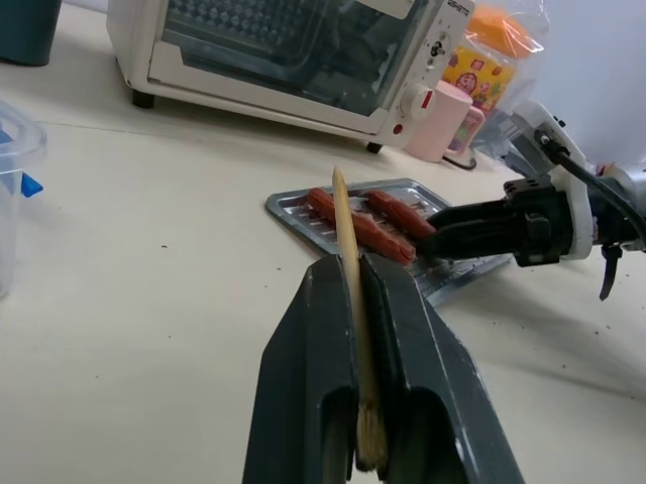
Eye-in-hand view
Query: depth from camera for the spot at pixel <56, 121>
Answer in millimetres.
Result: 270 millimeters
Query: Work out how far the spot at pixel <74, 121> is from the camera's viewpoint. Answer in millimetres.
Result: 279 millimeters
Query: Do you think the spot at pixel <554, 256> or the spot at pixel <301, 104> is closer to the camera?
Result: the spot at pixel <554, 256>
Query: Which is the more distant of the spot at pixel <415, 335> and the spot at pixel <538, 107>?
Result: the spot at pixel <538, 107>
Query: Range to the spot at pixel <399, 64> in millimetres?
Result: 409 millimeters
